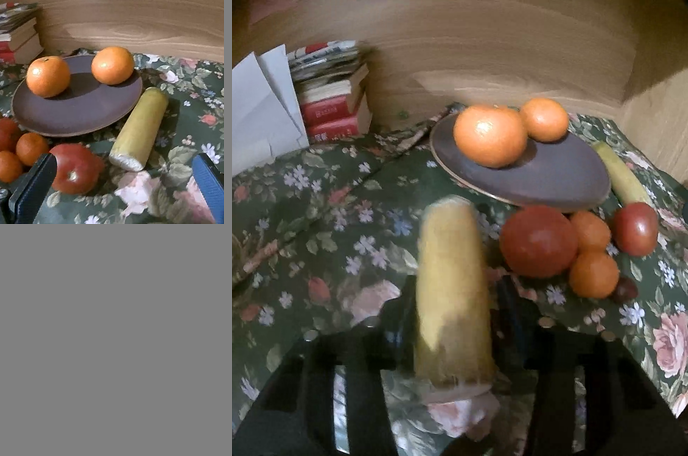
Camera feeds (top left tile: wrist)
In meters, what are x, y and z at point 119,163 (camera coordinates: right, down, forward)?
(0.007, 0.050, 0.173)

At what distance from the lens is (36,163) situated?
9.6 cm

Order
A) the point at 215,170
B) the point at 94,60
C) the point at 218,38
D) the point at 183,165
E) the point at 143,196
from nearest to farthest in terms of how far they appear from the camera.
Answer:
1. the point at 215,170
2. the point at 143,196
3. the point at 183,165
4. the point at 94,60
5. the point at 218,38

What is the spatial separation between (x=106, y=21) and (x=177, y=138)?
0.881 feet

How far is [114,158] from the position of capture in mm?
170

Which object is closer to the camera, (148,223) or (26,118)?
(148,223)

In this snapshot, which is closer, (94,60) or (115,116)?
(115,116)

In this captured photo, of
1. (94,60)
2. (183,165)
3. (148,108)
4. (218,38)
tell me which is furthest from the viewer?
(218,38)

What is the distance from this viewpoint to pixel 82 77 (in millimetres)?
306

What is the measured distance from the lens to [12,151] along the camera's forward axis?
0.590 ft

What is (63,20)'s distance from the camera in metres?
0.37

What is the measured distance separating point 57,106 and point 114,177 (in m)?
0.13

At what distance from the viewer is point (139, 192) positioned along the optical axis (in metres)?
0.16

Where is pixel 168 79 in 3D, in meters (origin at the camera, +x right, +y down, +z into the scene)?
(0.097, -0.056, 0.308)

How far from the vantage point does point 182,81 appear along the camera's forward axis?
30.3 centimetres

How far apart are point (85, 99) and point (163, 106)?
4.35 inches

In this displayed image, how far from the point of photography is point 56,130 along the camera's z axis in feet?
0.69

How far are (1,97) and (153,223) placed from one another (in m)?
0.31

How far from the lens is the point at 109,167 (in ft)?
0.60

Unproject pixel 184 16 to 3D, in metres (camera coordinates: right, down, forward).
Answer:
(0.130, -0.175, 0.288)

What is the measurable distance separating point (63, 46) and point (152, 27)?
0.699 ft

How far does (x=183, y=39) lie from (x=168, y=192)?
28.4 cm

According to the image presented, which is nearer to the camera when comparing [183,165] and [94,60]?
[183,165]
